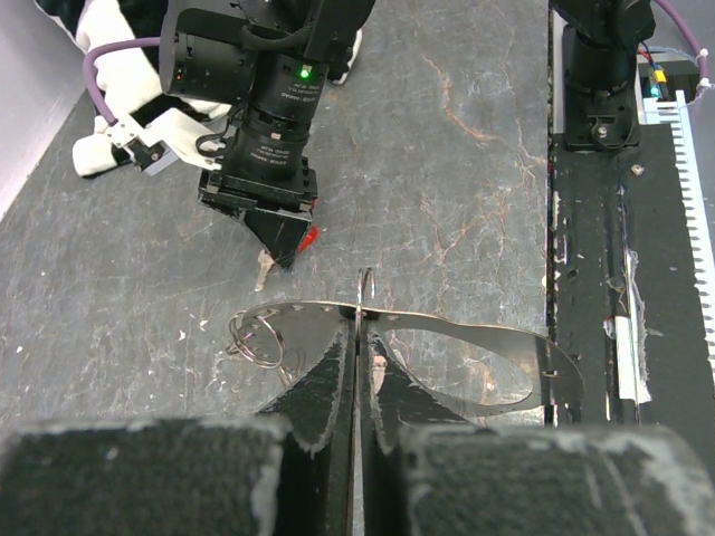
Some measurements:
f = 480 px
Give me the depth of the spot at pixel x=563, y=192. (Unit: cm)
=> 47 cm
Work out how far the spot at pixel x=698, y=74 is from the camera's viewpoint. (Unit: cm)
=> 50 cm
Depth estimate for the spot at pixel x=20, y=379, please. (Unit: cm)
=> 52 cm
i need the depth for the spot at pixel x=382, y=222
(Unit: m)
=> 0.50 m
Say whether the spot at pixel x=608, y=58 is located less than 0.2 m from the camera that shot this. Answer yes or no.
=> no
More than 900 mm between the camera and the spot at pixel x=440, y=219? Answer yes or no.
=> no
